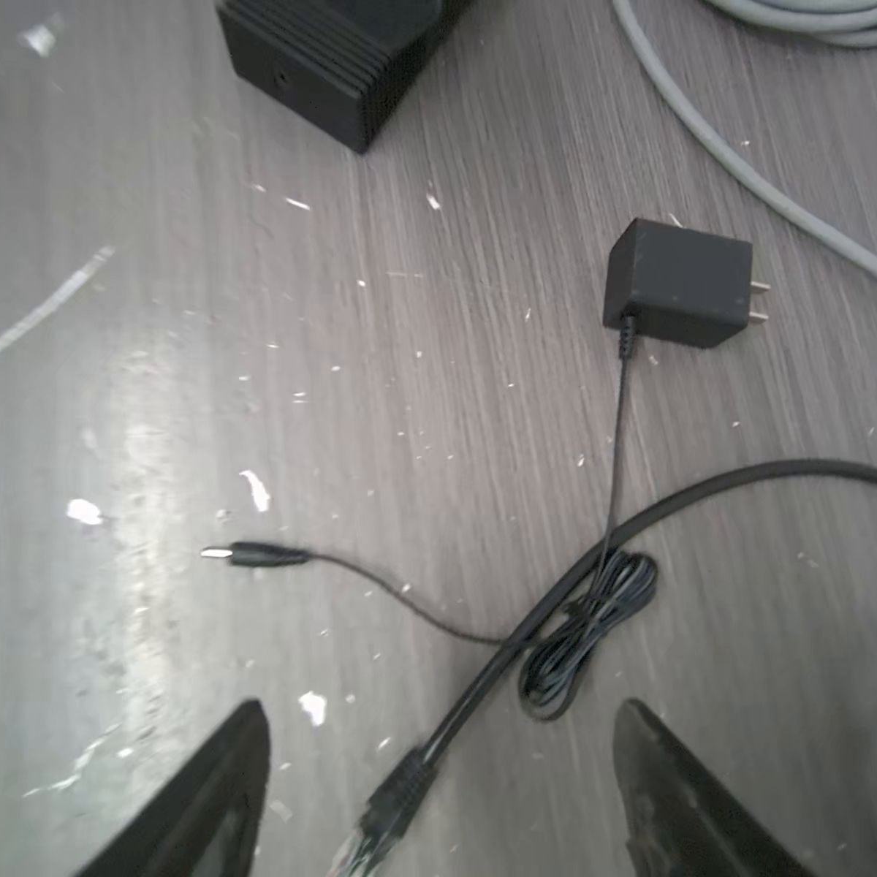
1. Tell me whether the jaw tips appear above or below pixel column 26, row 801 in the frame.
above
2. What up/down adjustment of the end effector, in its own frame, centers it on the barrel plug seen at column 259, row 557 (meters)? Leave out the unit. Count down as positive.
0.027
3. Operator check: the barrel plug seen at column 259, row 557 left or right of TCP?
left
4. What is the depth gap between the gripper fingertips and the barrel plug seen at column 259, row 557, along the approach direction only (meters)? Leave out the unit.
0.081
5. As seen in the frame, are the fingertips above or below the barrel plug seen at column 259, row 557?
below
